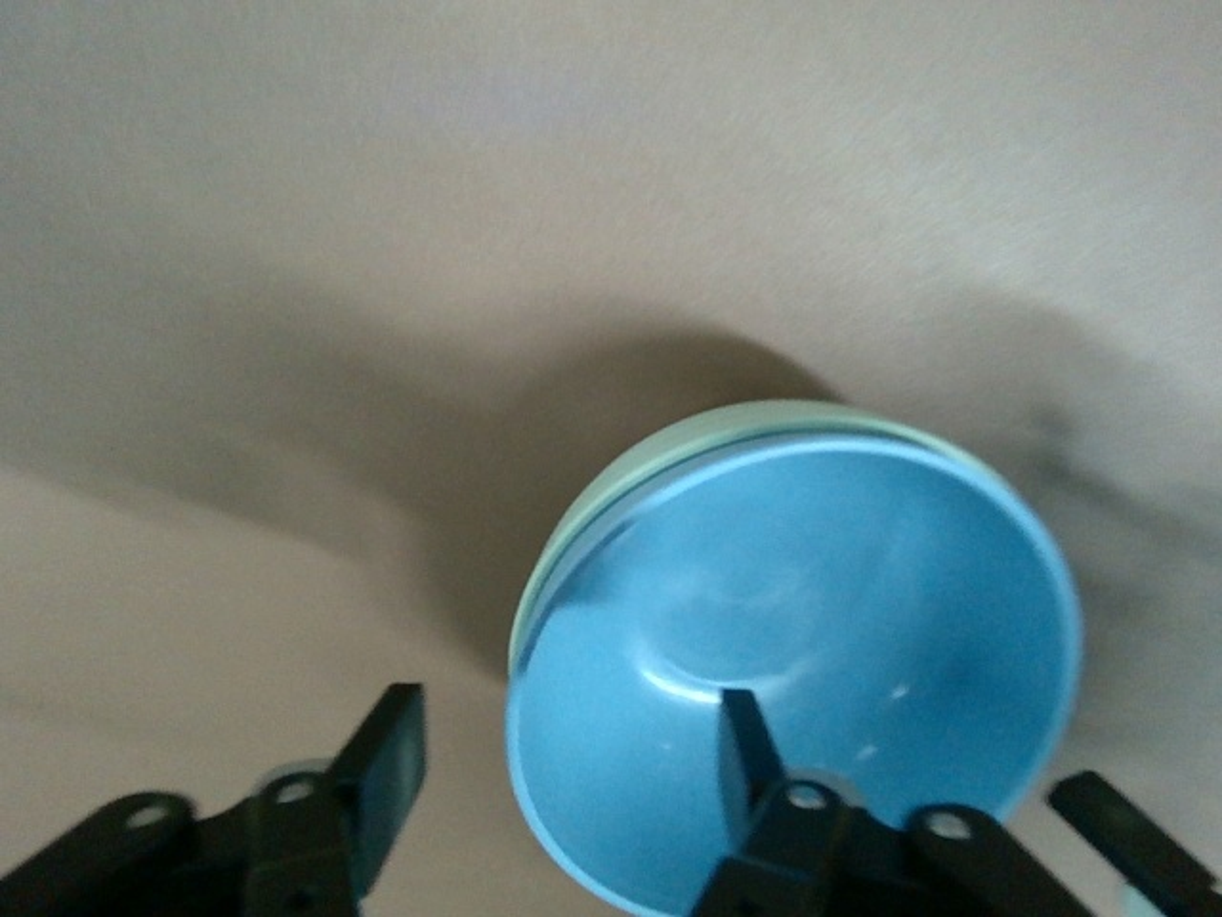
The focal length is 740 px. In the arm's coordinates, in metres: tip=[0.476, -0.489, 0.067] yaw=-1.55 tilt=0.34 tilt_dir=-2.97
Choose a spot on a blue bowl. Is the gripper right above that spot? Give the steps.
Blue bowl: at (867, 581)
Where the gripper would land: (570, 622)
Offset right in the image ≈ 0.087 m
Offset up in the image ≈ 0.003 m
Image right, in the arm's axes = (cos(yaw), sin(yaw)) = (cos(-1.55), sin(-1.55)) = (0.021, -1.000)
Image up, in the arm's axes = (-sin(yaw), cos(yaw)) = (1.000, 0.021)
Move = offset right * image right + offset up * image up = 0.087 * (0.021, -1.000) + 0.003 * (1.000, 0.021) = (0.005, -0.087) m
Goal = tip + move = (0.476, -0.489) + (0.005, -0.087) = (0.481, -0.576) m
Length of the move = sqrt(0.005^2 + (-0.087)^2) = 0.087 m
Lined up (within 0.02 m)? 0.087 >= 0.02, so no
